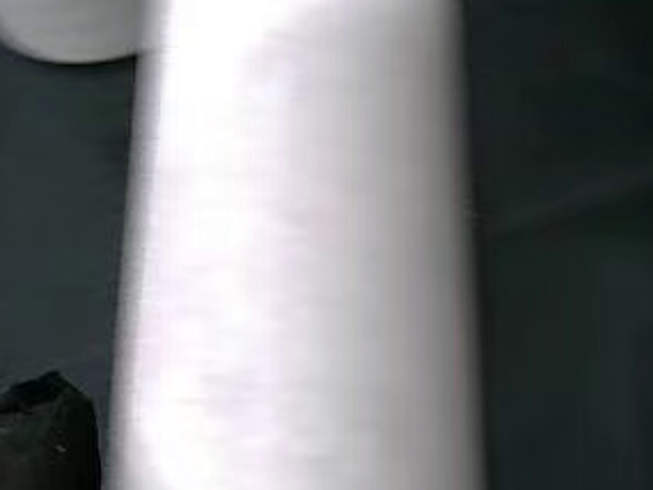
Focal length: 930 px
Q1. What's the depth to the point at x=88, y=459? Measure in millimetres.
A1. Around 97 mm

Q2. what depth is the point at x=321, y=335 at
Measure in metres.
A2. Around 0.088 m

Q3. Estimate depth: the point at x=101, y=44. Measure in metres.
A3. Around 0.163 m

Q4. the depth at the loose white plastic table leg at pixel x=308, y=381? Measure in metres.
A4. Around 0.085 m

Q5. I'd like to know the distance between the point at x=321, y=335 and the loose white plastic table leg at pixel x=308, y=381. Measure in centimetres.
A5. Around 0.5 cm

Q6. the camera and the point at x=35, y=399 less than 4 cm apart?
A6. No

